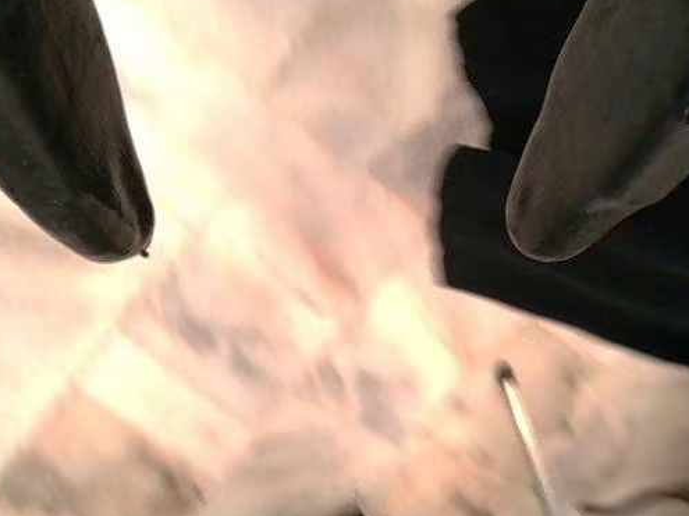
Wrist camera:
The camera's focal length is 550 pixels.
Between pixel (260, 210) and pixel (540, 483), which is further from where the shot was taken? Return JSON.
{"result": "pixel (540, 483)"}
Find the distance between pixel (440, 324) and the camera. Use millimeters. Return JSON.
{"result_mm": 899}
does pixel (510, 341) sit further than 2000 millimetres away from the lens
Return JSON.
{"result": false}
Estimate depth: pixel (416, 349). Use millimeters. Return JSON.
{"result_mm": 906}
Estimate the camera's range to pixel (66, 330). Use millimeters. Return JSON.
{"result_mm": 735}
